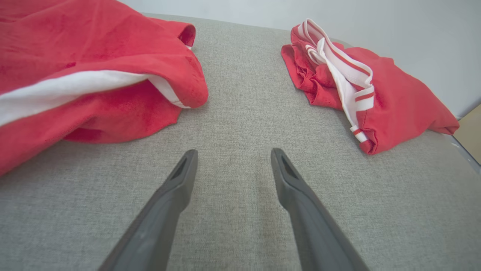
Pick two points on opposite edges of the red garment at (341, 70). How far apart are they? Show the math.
True size ~ 19.7 cm
Edges: (293, 27), (415, 136)
Size in pixels = sqrt((415 - 293)**2 + (136 - 27)**2) = 164 px
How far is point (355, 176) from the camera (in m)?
0.153
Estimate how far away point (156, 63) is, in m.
0.121
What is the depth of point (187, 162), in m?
0.097
